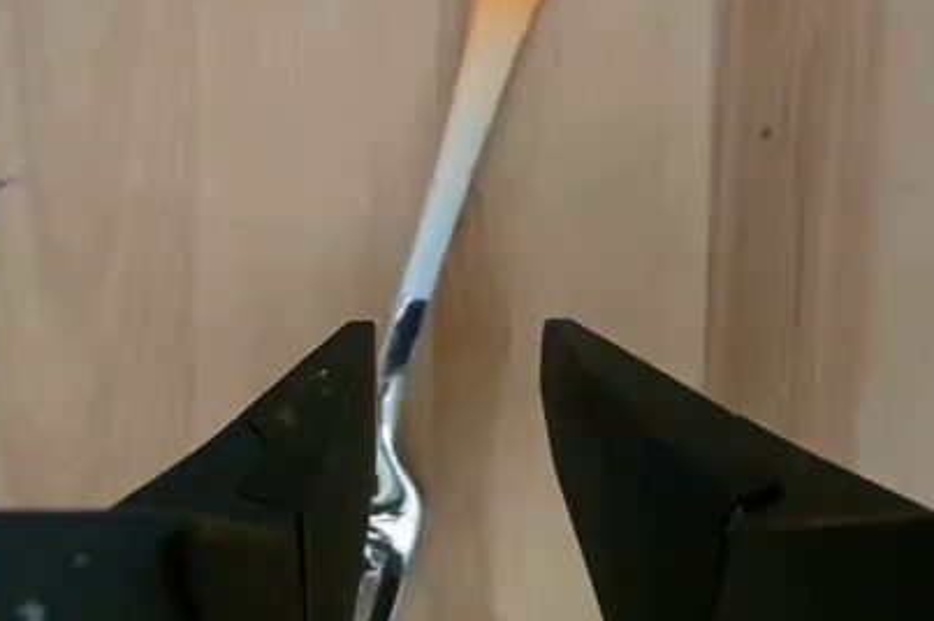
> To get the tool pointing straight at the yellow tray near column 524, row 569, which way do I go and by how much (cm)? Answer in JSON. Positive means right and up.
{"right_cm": null, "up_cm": null}
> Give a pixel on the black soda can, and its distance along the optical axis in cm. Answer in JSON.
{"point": null, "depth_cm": null}
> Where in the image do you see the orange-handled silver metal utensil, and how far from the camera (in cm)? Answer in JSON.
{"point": [476, 110], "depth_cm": 14.2}
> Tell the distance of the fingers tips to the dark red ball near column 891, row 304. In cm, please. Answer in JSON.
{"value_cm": null}
